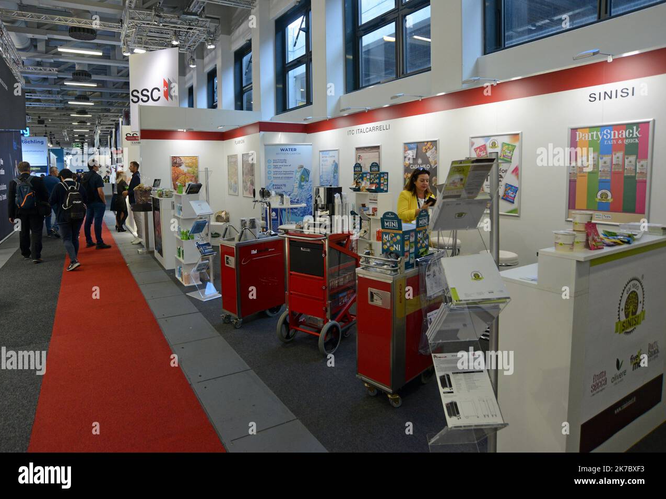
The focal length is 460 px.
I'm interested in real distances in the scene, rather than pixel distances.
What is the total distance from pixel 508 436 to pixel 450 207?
52.0 inches

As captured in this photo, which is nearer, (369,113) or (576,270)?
(576,270)

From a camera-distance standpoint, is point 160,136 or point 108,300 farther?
point 160,136

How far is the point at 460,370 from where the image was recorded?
1.86 metres

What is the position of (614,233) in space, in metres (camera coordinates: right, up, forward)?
(1.55, 0.09, 2.53)

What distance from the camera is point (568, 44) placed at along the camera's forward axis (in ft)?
15.8

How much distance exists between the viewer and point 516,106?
5144mm

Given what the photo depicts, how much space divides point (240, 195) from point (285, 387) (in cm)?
762

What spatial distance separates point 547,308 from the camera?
2.16m

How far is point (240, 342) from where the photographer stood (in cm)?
436

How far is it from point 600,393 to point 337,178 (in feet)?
22.1

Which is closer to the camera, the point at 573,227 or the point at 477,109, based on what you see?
the point at 573,227

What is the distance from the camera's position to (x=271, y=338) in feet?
14.6

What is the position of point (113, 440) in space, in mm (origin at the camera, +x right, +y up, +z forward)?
(-1303, -1134, 2714)

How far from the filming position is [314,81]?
8663 mm

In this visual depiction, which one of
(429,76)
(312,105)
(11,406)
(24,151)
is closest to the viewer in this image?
(11,406)

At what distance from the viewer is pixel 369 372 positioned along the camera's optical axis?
321cm

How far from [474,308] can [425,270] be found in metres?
1.43

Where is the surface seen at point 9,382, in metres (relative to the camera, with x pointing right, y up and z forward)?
(-2.50, -1.03, 3.53)

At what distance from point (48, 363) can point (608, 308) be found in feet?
13.7

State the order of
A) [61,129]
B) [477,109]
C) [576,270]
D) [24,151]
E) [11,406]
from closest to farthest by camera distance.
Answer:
[576,270], [11,406], [477,109], [24,151], [61,129]

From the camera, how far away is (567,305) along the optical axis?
2082 mm
